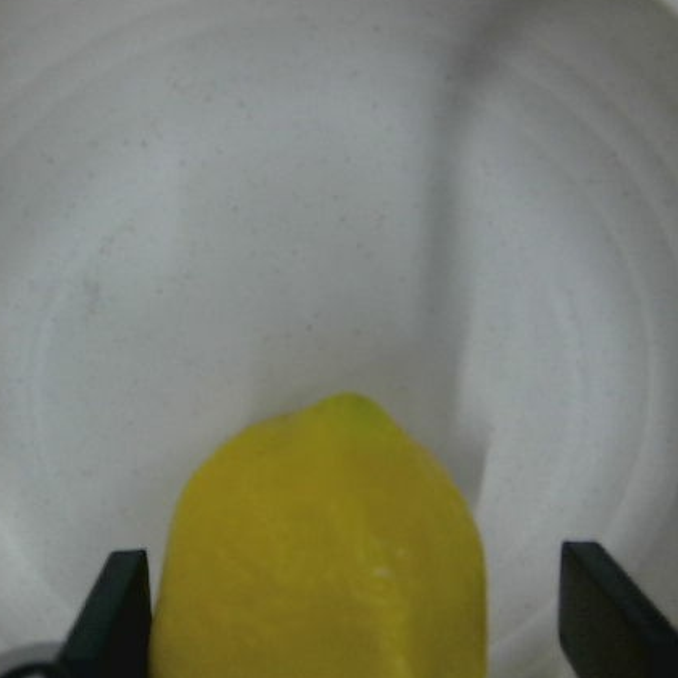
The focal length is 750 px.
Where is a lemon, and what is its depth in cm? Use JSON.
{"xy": [322, 565], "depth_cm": 11.5}
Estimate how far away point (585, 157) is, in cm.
14.2
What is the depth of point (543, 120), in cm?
14.0
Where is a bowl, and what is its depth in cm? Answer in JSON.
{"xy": [197, 173], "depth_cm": 14.6}
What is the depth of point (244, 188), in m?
0.146
